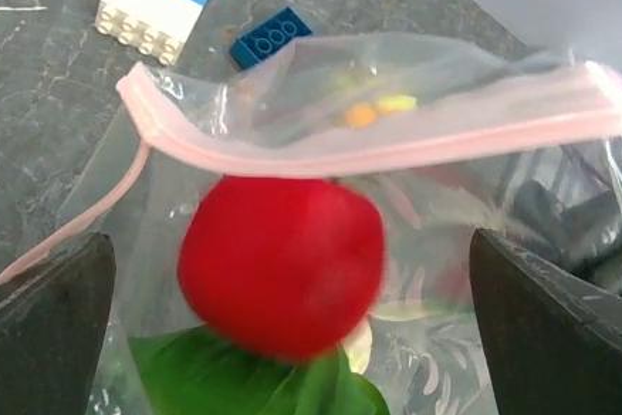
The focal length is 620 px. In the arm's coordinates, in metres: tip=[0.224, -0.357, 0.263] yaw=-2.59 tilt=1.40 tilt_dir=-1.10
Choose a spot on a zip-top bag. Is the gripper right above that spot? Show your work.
Zip-top bag: pixel (524, 147)
Going straight down, the gripper lands at: (120, 396)
Offset right in the image: about 0.020 m
Offset up in the image: about 0.000 m
Image right, in the arm's axes = (cos(yaw), sin(yaw)) = (cos(-2.59), sin(-2.59)) = (-0.852, -0.524)
Image up, in the arm's axes = (-sin(yaw), cos(yaw)) = (0.524, -0.852)
Move = offset right * image right + offset up * image up = 0.020 * (-0.852, -0.524) + 0.000 * (0.524, -0.852) = (-0.017, -0.010) m
Target = tip + move = (0.224, -0.357) + (-0.017, -0.010) = (0.207, -0.367) m
Distance to move = sqrt((-0.017)^2 + (-0.010)^2) = 0.01972 m
Lined up (within 0.02 m)? 0.01972 < 0.02, so yes
